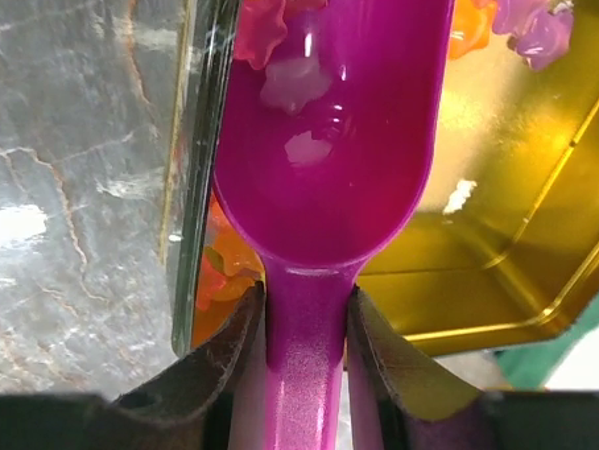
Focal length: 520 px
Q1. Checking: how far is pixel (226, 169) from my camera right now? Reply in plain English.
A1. Around 12.9 cm.

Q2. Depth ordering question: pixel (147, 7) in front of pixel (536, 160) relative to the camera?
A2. yes

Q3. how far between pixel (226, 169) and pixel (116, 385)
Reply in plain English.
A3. Around 14.2 cm, point to point.

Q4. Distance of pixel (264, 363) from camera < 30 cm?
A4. yes

